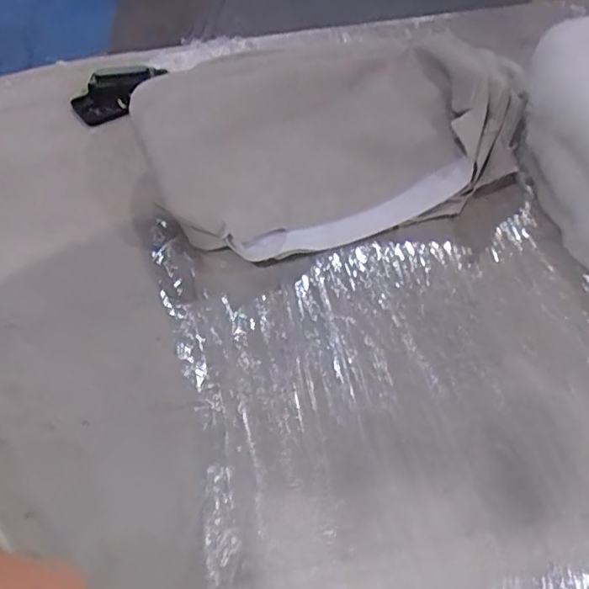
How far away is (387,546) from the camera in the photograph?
0.450 metres

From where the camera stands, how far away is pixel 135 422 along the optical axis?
52.5 centimetres

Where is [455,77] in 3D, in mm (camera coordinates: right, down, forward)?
(178, -239, 637)

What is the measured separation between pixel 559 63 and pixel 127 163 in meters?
0.561

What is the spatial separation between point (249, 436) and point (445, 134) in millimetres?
393

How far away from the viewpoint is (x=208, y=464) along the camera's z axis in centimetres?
49.5

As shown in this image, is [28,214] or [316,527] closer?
[316,527]

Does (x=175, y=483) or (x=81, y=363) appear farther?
(x=81, y=363)

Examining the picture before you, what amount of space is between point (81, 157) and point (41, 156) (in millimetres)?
63

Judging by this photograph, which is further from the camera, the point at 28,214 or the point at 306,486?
the point at 28,214

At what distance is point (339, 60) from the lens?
819 mm

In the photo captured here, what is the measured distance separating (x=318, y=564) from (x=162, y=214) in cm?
43.5

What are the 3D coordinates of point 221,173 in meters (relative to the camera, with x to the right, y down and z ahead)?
(-0.084, -0.139, 0.664)

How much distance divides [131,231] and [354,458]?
1.233 ft

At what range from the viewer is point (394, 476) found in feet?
1.598

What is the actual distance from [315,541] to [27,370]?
33.3cm

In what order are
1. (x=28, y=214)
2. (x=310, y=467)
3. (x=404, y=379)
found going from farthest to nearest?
(x=28, y=214) > (x=404, y=379) > (x=310, y=467)

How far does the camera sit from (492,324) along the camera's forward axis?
59.4 cm

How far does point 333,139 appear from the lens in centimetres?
68.8

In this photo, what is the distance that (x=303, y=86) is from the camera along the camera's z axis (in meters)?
0.776

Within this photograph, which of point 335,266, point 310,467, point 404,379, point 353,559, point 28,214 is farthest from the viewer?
point 28,214

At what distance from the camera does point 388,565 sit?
0.441 meters

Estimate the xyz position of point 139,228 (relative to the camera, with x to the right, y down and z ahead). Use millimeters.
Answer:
(-184, -78, 685)
